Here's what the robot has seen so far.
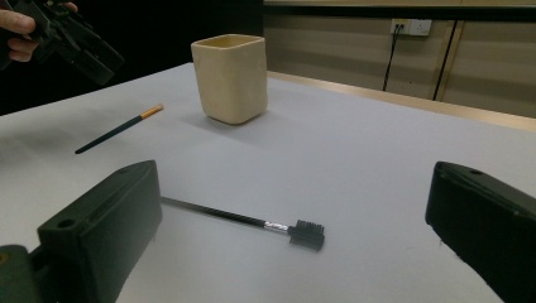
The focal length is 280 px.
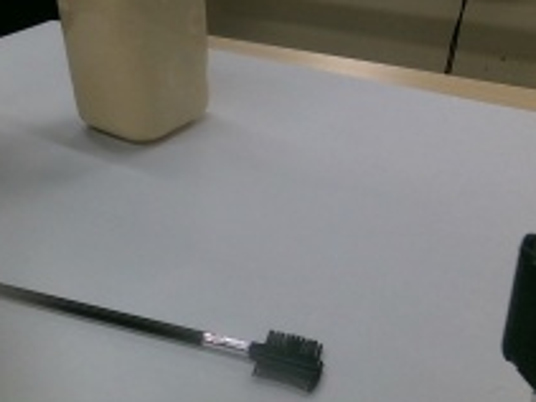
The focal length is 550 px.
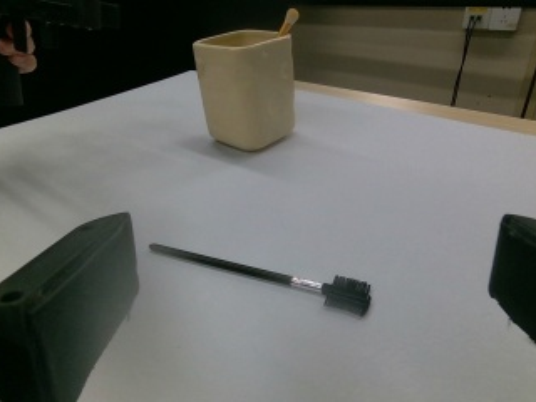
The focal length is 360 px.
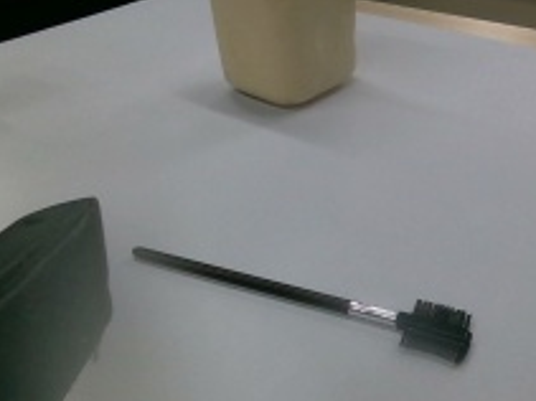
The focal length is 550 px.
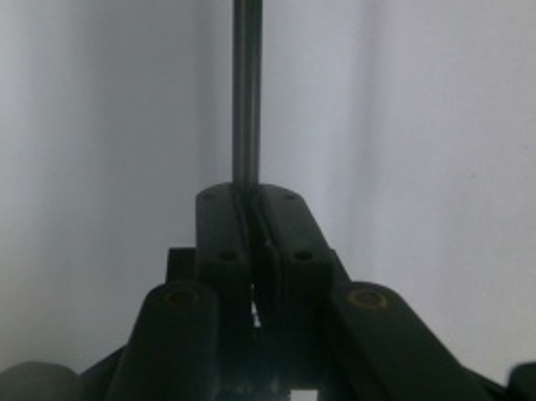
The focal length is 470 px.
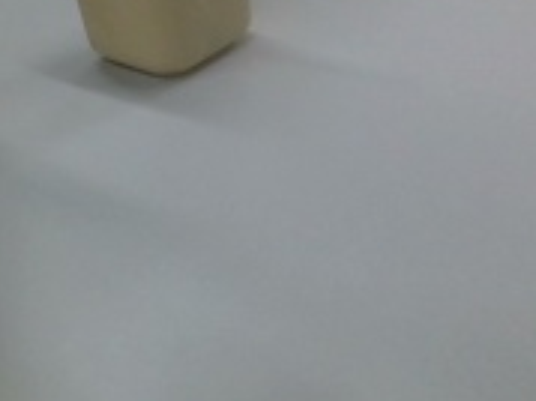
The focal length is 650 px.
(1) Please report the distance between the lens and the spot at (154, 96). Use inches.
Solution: 13.8 in
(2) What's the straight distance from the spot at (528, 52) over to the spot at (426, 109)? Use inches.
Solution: 3.0 in
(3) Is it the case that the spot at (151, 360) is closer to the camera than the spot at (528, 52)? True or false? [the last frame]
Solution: True
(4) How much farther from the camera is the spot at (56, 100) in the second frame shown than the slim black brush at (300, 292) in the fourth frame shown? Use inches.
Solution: 8.8 in
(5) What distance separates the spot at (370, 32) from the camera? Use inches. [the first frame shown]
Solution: 53.6 in
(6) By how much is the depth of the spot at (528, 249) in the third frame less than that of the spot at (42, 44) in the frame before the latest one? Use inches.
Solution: 2.9 in
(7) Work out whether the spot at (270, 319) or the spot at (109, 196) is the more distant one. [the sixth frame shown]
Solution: The spot at (109, 196)
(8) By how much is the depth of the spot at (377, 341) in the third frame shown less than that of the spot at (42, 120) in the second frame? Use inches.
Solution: 9.3 in
